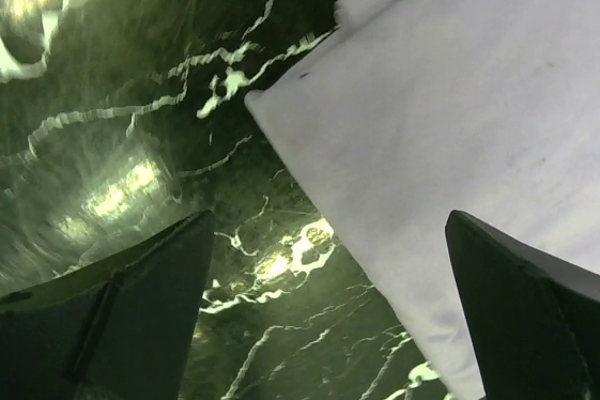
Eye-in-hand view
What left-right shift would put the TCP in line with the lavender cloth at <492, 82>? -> 7.7 centimetres to the right
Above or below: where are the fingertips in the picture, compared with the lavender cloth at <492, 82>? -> below
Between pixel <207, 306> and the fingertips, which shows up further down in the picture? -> pixel <207, 306>
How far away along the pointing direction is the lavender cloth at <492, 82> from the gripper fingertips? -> 7.5 centimetres
